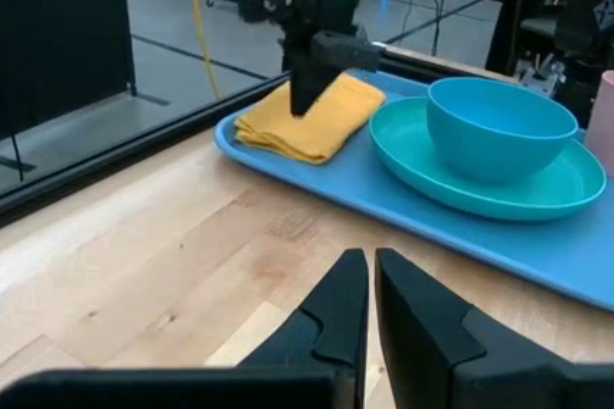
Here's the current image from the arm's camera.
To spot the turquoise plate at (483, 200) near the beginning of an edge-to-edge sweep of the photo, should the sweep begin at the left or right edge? right
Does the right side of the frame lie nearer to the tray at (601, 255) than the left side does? yes
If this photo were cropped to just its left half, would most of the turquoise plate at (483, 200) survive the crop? no
